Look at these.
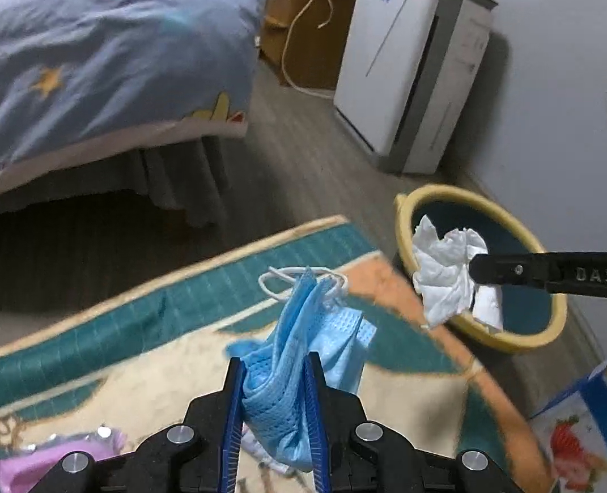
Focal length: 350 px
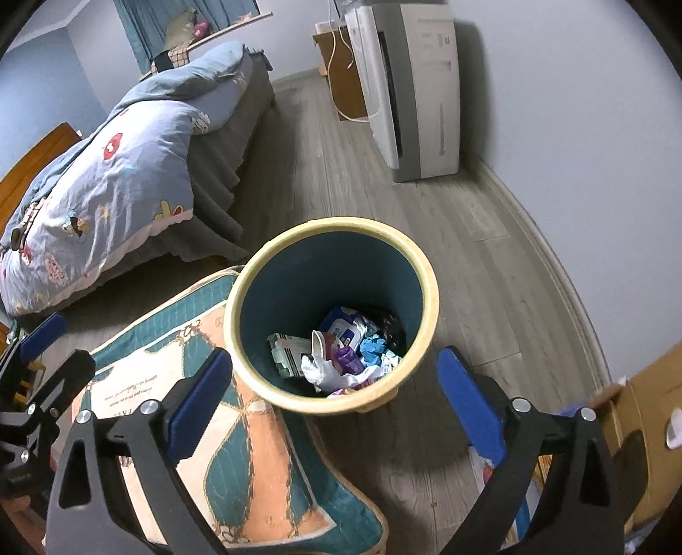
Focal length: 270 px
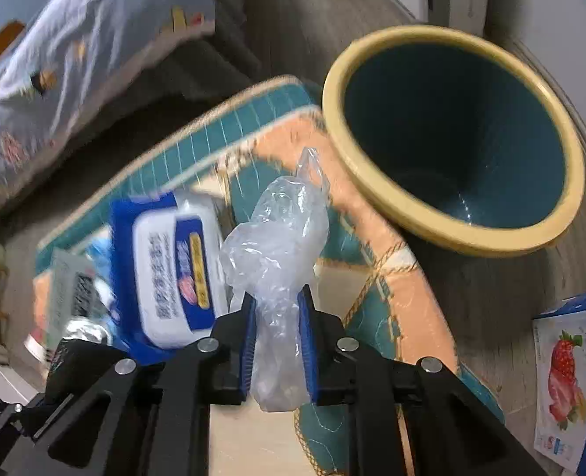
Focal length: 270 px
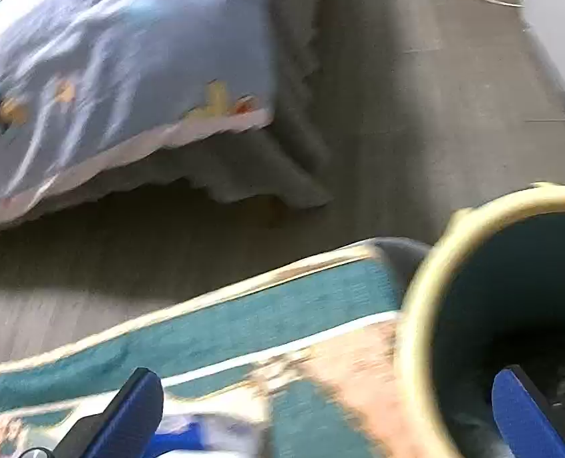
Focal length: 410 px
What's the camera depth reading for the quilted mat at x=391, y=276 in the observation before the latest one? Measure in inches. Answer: About 7.0 inches.
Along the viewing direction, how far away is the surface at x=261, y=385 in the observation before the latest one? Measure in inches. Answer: About 4.2 inches.
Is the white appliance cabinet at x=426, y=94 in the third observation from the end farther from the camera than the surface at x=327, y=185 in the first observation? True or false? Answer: False.
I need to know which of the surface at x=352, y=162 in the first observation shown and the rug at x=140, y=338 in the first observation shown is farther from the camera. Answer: The surface at x=352, y=162 in the first observation shown.
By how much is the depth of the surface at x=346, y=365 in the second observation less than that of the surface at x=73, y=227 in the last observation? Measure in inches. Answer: 19.8 inches.
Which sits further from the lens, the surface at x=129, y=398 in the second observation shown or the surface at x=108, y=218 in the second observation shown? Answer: The surface at x=108, y=218 in the second observation shown.
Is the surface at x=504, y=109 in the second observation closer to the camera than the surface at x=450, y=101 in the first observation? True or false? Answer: True.
